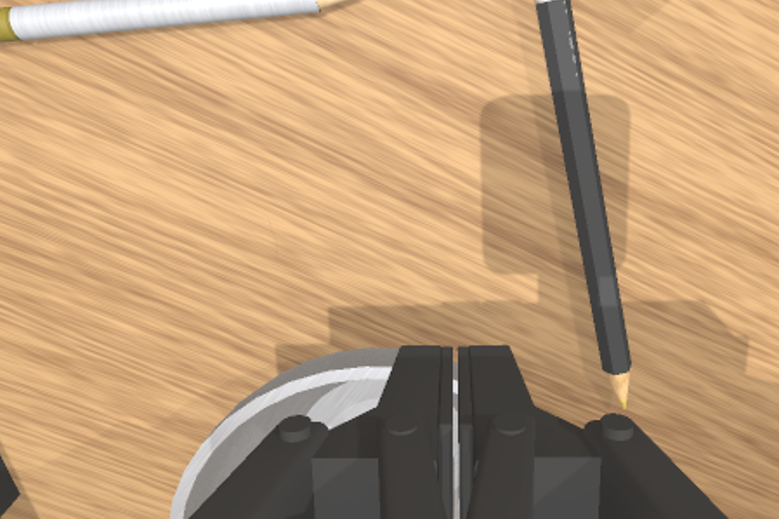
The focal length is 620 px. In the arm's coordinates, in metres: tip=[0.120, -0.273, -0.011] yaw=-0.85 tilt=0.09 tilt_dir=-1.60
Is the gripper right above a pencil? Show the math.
Pencil: pixel (580, 158)
Where the gripper would land: (442, 281)
Error right in the picture ≈ 0.036 m
Error up in the picture ≈ 0.036 m
Picture right, in the arm's axes = (cos(yaw), sin(yaw)) = (cos(-0.85), sin(-0.85)) = (0.660, -0.751)
Picture up, in the arm's axes = (-sin(yaw), cos(yaw)) = (0.751, 0.660)
Move = error right * picture right + error up * picture up = 0.036 * (0.660, -0.751) + 0.036 * (0.751, 0.660) = (0.051, -0.003) m
Goal = tip + move = (0.120, -0.273) + (0.051, -0.003) = (0.171, -0.276) m
Length of the move = sqrt(0.051^2 + (-0.003)^2) = 0.051 m
Lined up (within 0.02 m)? 0.051 >= 0.02, so no
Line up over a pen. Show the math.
Pen: pixel (158, 9)
Where the gripper would land: (442, 281)
Error right in the picture ≈ -0.066 m
Error up in the picture ≈ 0.073 m
Picture right, in the arm's axes = (cos(yaw), sin(yaw)) = (cos(-0.85), sin(-0.85)) = (0.660, -0.751)
Picture up, in the arm's axes = (-sin(yaw), cos(yaw)) = (0.751, 0.660)
Move = error right * picture right + error up * picture up = -0.066 * (0.660, -0.751) + 0.073 * (0.751, 0.660) = (0.011, 0.098) m
Goal = tip + move = (0.120, -0.273) + (0.011, 0.098) = (0.131, -0.175) m
Length of the move = sqrt(0.011^2 + 0.098^2) = 0.099 m
Lined up before moving (within 0.02 m)? 0.099 >= 0.02, so no
